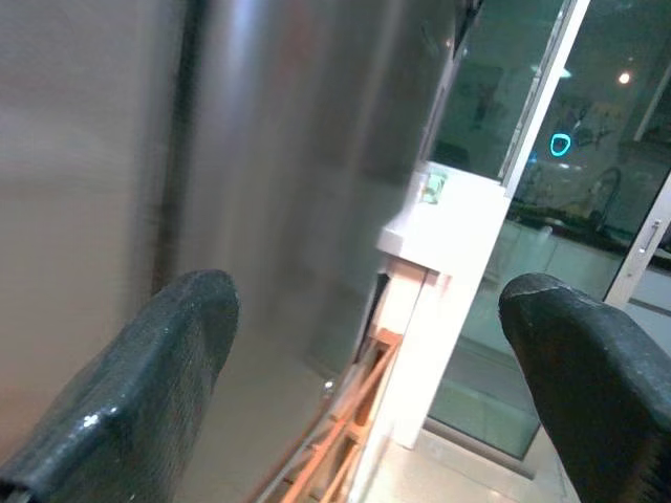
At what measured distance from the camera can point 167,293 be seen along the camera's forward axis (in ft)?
0.265

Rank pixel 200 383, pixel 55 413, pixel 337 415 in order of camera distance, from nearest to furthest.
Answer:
1. pixel 55 413
2. pixel 200 383
3. pixel 337 415

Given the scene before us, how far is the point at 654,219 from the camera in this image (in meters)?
1.070

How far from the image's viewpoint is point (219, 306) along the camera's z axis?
8.4 centimetres

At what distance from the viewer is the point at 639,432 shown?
0.059 metres

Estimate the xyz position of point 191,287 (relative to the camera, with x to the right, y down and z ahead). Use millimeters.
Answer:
(-28, 7, 82)

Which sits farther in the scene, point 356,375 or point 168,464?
point 356,375

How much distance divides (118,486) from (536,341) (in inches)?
3.00

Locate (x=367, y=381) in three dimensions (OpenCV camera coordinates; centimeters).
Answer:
(3.9, 17.4, 56.4)

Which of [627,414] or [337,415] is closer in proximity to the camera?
[627,414]

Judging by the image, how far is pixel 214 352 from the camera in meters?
0.085

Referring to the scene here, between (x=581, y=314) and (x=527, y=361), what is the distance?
0.72 inches

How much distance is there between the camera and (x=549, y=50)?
101.6 cm

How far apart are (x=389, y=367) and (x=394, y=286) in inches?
5.49

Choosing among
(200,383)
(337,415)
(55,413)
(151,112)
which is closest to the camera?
(55,413)

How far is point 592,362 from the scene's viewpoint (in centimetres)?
6.8

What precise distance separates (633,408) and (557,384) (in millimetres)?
18

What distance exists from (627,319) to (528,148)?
111.8 centimetres

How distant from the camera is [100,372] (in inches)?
2.40

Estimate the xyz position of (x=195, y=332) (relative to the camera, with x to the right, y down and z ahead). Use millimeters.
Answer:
(-25, 15, 76)

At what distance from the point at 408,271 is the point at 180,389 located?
61.7 cm

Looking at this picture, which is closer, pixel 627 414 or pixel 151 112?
pixel 627 414

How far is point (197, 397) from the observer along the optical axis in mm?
77
